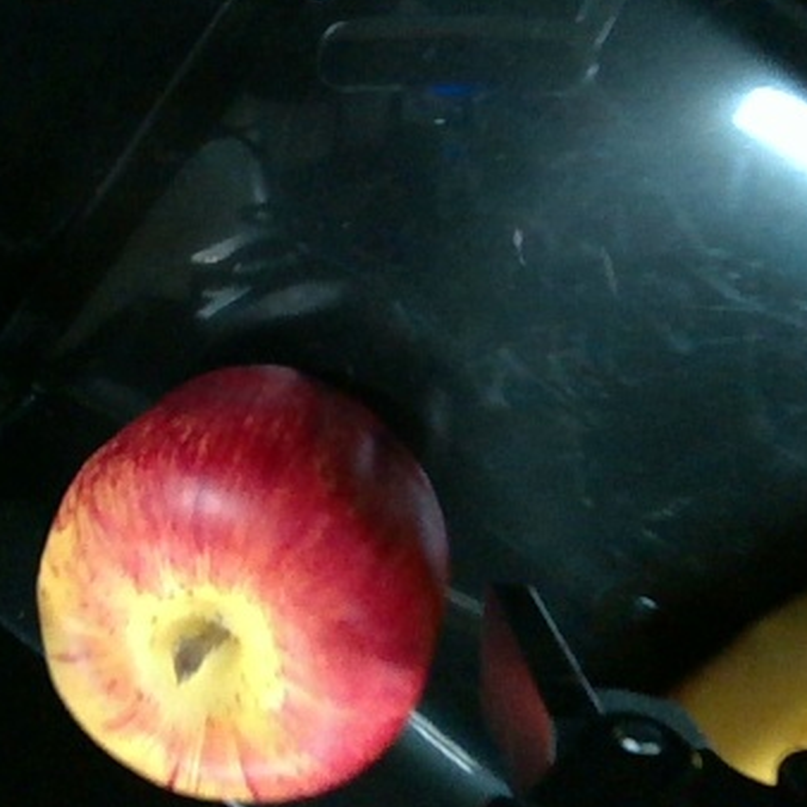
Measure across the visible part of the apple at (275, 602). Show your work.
Physical span ≈ 6.4 cm
Edge pixels: (64, 496), (425, 677)
Span in the image = √((425 - 64)² + (677 - 496)²) = 404 px
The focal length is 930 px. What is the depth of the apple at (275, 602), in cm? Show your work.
Distance from the camera = focal length · physical span / span in the image = 930 · 6.4 / 404 = 14.7 cm
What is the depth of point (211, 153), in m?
0.194
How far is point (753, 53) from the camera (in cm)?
16.8
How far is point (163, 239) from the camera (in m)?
0.200
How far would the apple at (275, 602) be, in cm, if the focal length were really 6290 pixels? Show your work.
Distance from the camera = focal length · physical span / span in the image = 6290 · 6.4 / 404 = 99.6 cm
